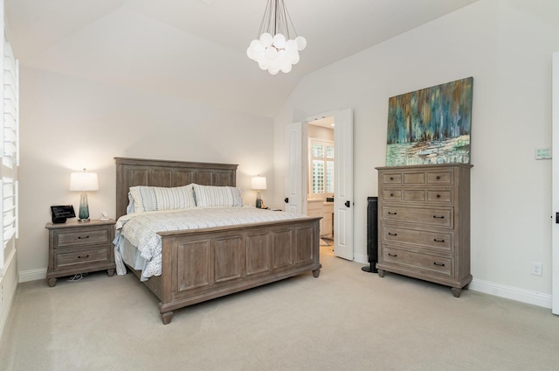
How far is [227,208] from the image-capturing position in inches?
167

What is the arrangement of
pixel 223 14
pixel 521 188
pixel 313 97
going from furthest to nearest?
pixel 313 97, pixel 223 14, pixel 521 188

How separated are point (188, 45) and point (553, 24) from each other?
4.20 m

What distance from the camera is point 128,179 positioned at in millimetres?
4305

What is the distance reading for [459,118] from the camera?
3.34 m

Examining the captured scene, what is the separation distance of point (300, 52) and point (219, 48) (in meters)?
1.26

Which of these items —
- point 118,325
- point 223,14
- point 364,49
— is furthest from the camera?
point 364,49

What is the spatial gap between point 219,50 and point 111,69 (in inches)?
60.9

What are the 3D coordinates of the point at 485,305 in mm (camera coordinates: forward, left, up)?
(2850, -2048, -1196)

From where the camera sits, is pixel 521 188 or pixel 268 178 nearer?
pixel 521 188

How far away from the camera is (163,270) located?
255 centimetres

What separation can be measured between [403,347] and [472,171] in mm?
2226

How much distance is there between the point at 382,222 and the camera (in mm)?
3736

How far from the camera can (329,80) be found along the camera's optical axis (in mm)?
4969

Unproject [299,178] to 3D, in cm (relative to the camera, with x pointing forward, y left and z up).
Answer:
(545, -37, 14)

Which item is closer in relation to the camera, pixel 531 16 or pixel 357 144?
pixel 531 16

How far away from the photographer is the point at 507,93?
3061 millimetres

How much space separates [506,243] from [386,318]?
5.40 ft

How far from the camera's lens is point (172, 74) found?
442 centimetres

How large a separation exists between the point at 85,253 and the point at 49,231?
47 cm

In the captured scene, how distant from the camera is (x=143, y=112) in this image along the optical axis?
14.9 feet

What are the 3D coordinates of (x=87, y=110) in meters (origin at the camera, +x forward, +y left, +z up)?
(4.04, 2.71, 1.05)
